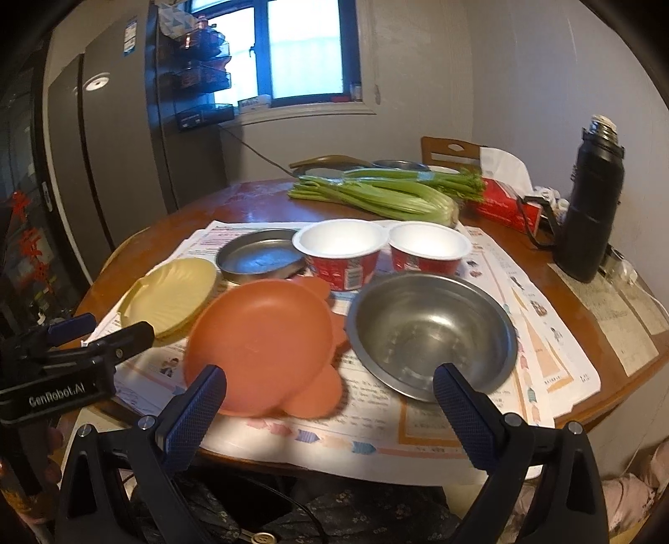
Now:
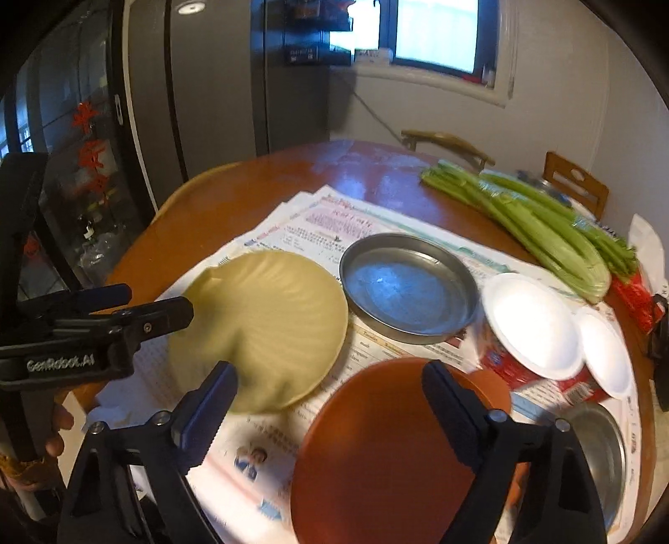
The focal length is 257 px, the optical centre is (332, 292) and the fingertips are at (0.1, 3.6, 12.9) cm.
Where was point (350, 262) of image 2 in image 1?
[226, 255]
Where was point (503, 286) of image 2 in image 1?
[317, 228]
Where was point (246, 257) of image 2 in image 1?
[162, 268]
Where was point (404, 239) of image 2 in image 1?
[264, 233]
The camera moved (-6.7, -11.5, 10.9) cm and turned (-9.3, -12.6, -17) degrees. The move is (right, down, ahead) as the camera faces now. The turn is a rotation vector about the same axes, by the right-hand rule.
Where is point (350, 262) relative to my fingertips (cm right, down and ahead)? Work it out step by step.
In image 1: (226, 255)
Lens distortion: too large to triangulate
Estimated depth ~ 25.2 cm
Right of the camera = (x - centre x) * depth / focal length = (350 - 332) * 25.2 / 257 = 1.8 cm
Down from the camera = (y - centre y) * depth / focal length = (262 - 292) * 25.2 / 257 = -2.9 cm
From the fingertips = (right, down, depth) - fingertips = (1.8, -2.9, 25.2) - (0.1, 3.6, 12.9) = (1.7, -6.5, 12.3) cm
Between the fingers? no
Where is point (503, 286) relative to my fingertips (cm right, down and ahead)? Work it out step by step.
In image 1: (317, 228)
Lens distortion: too large to triangulate
Estimated depth ~ 18.2 cm
Right of the camera ~ 14.5 cm
Down from the camera ~ -0.5 cm
From the fingertips = (right, down, depth) - fingertips = (14.5, -0.5, 18.2) - (0.1, 3.6, 12.9) = (14.4, -4.1, 5.3) cm
Between the fingers? no
